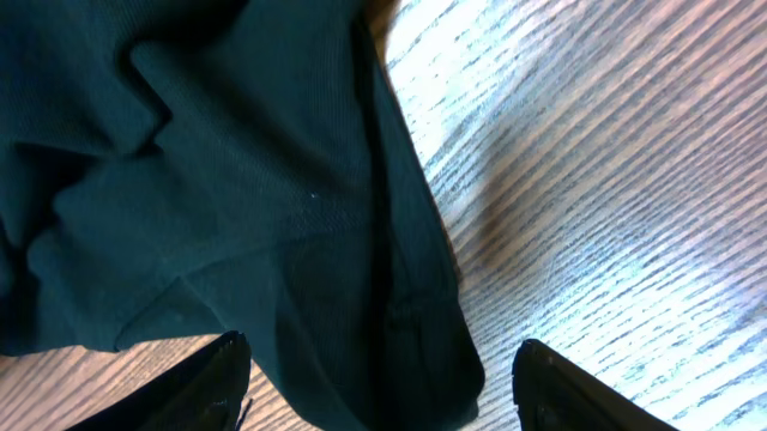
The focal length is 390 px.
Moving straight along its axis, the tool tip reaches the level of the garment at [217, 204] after 0.037 meters.
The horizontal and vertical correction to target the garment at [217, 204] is 0.050 meters to the left and 0.024 meters up.
